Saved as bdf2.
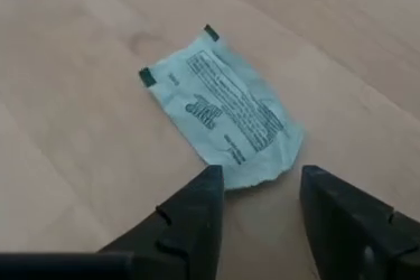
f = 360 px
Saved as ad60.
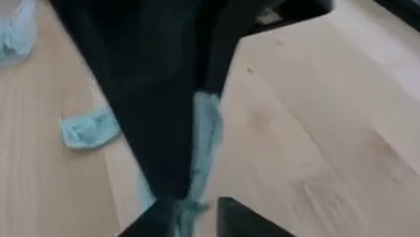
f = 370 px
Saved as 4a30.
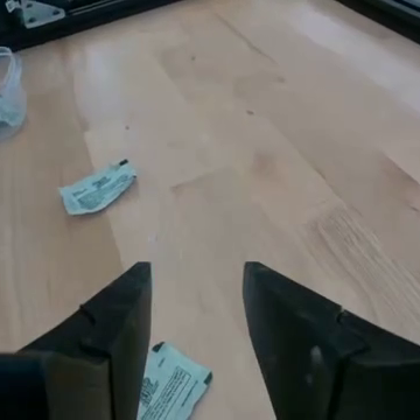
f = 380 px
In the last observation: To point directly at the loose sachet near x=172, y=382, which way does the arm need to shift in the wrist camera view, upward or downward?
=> Move down in the image.
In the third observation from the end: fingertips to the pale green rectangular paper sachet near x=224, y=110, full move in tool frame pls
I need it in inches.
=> It needs 0.4 inches left, 0.6 inches up and 0.7 inches forward.
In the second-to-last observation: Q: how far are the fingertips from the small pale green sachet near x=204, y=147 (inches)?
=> About 0.8 inches.
